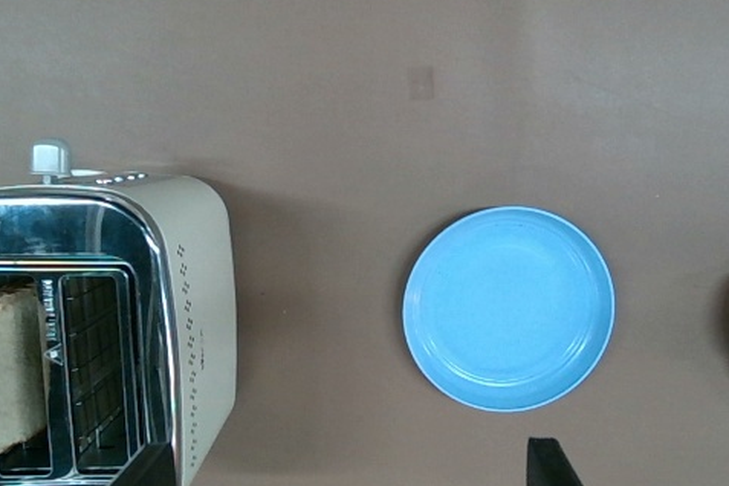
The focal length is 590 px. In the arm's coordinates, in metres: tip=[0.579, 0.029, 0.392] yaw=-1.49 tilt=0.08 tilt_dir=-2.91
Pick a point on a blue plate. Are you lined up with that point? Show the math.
Blue plate: pixel (508, 309)
Where the gripper would land: (377, 224)
Error right in the image ≈ 0.123 m
Error up in the image ≈ -0.083 m
Image right, in the arm's axes = (cos(yaw), sin(yaw)) = (cos(-1.49), sin(-1.49)) = (0.081, -0.997)
Image up, in the arm's axes = (-sin(yaw), cos(yaw)) = (0.997, 0.081)
Move = error right × image right + error up × image up = 0.123 × (0.081, -0.997) + (-0.083) × (0.997, 0.081) = (-0.073, -0.129) m
Goal = tip + move = (0.579, 0.029) + (-0.073, -0.129) = (0.506, -0.100) m
Length of the move = √((-0.073)² + (-0.129)²) = 0.148 m
Lined up (within 0.02 m)? 0.148 ≥ 0.02, so no
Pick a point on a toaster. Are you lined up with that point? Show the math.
Toaster: pixel (121, 252)
Where the gripper would land: (377, 224)
Error right in the image ≈ -0.159 m
Error up in the image ≈ 0.015 m (as if seen from straight overhead; perspective puts the point's pixel below the landing spot)
Image right, in the arm's axes = (cos(yaw), sin(yaw)) = (cos(-1.49), sin(-1.49)) = (0.081, -0.997)
Image up, in the arm's axes = (-sin(yaw), cos(yaw)) = (0.997, 0.081)
Move = error right × image right + error up × image up = -0.159 × (0.081, -0.997) + 0.015 × (0.997, 0.081) = (0.002, 0.160) m
Goal = tip + move = (0.579, 0.029) + (0.002, 0.160) = (0.581, 0.189) m
Length of the move = √(0.002² + 0.160²) = 0.160 m
Lined up (within 0.02 m)? 0.160 ≥ 0.02, so no
